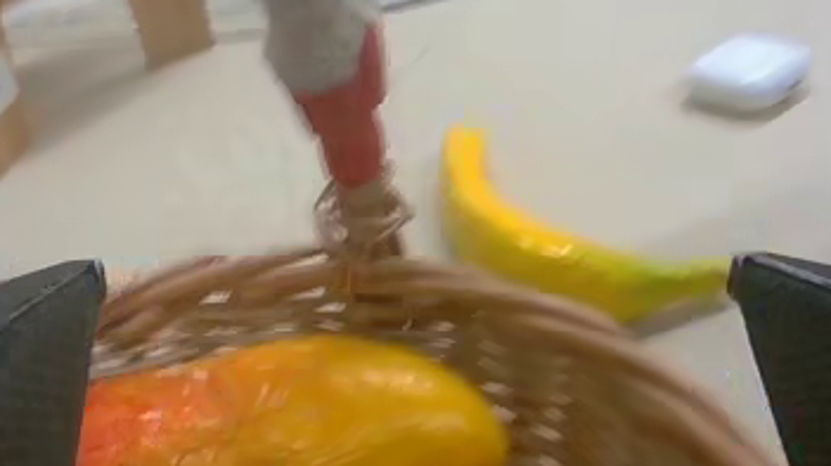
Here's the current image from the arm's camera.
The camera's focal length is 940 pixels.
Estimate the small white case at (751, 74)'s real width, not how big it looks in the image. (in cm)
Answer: About 5.5 centimetres.
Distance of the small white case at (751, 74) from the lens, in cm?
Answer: Looks like 44.6 centimetres.
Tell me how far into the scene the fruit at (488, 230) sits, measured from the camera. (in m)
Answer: Roughly 0.383 metres.
